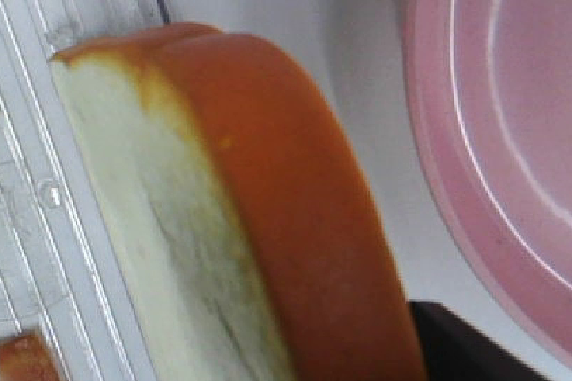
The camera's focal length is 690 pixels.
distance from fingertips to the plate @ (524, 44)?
13.0 cm.
